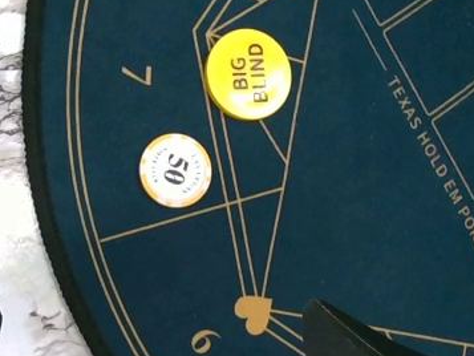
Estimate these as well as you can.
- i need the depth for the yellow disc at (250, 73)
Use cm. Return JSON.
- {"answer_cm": 29.1}
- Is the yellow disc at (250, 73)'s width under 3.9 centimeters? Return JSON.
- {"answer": false}
